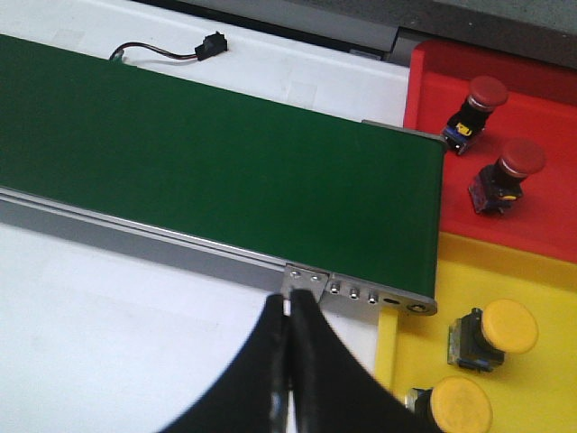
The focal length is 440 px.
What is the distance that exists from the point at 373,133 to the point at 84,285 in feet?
0.918

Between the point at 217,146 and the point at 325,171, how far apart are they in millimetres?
92

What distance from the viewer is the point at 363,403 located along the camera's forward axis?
0.066 meters

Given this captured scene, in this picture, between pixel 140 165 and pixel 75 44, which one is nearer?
pixel 140 165

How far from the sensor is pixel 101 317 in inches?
14.22

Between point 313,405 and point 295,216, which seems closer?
point 313,405

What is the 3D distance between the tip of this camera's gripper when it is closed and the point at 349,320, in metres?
0.275

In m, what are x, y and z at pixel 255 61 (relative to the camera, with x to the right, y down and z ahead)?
(-0.036, -0.171, 0.527)

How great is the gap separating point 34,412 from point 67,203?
152 mm

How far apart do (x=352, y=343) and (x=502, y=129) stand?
0.308 metres

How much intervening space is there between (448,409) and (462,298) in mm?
139

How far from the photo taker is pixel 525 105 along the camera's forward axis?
1.742 ft

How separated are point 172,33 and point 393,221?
1.200ft

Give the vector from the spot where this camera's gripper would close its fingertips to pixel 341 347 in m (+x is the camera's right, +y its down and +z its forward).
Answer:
(0.008, -0.005, -0.032)

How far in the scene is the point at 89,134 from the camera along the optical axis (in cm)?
36.7

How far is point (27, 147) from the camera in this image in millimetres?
355

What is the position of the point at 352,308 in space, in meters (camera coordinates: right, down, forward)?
(0.057, 0.089, 0.384)

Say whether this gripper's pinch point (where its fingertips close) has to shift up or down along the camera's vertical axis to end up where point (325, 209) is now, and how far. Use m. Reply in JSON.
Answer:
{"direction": "up", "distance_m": 0.029}

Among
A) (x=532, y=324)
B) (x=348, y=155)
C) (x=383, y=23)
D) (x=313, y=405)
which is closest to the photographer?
(x=313, y=405)

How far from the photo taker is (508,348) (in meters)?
0.300

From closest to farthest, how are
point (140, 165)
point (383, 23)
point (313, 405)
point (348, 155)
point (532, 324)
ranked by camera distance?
point (313, 405) < point (532, 324) < point (140, 165) < point (348, 155) < point (383, 23)

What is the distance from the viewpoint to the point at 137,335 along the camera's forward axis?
0.357 meters

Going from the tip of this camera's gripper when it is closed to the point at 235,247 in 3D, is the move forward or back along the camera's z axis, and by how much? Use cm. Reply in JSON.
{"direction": "forward", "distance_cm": 21.2}

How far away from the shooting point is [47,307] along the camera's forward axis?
1.186 ft

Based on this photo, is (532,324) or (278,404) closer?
(278,404)

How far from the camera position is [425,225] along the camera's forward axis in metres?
0.351

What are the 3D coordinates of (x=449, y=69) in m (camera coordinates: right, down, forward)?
(0.194, -0.162, 0.531)
